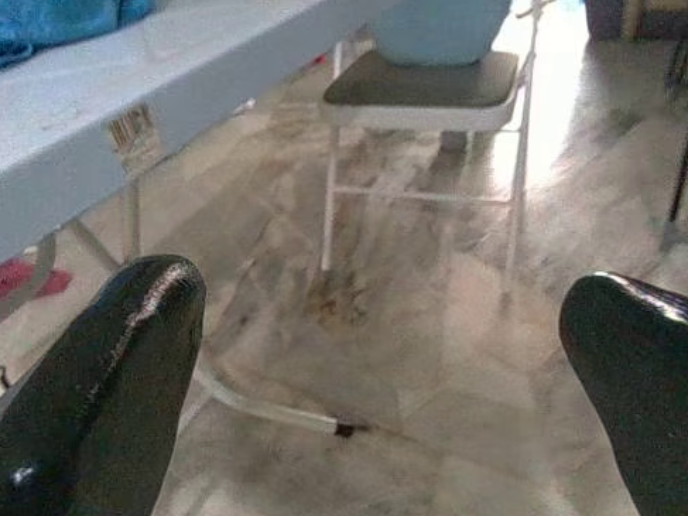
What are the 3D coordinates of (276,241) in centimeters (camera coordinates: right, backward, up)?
(-16.3, -135.8, 3.9)

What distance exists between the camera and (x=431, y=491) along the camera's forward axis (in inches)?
33.73

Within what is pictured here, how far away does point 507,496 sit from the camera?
835mm

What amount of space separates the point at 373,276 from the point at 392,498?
48.9 centimetres

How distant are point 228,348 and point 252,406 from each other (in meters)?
0.22

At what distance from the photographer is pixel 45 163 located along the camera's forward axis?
0.30 m

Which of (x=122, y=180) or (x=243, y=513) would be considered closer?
(x=122, y=180)

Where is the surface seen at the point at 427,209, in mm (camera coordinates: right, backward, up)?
(201, -1387, 116)

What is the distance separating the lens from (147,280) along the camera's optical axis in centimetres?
8.5

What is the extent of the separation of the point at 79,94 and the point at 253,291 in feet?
2.94

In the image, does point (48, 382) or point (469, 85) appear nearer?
point (48, 382)

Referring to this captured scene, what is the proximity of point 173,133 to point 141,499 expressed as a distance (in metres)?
0.32

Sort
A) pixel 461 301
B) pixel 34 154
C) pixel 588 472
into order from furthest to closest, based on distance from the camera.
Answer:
pixel 461 301, pixel 588 472, pixel 34 154

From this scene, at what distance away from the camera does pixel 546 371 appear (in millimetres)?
984

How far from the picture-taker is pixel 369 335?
1093 millimetres

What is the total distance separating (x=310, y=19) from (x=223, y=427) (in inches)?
28.75

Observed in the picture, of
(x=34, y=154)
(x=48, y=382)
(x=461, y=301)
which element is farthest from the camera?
(x=461, y=301)

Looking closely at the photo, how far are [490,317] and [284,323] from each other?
0.41 metres

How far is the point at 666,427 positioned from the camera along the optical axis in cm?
7.5

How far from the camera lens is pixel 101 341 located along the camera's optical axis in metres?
0.07

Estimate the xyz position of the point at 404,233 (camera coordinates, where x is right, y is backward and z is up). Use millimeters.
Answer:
(139, -1324, 55)

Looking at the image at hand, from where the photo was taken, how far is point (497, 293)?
44.99 inches

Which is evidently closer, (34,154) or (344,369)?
(34,154)
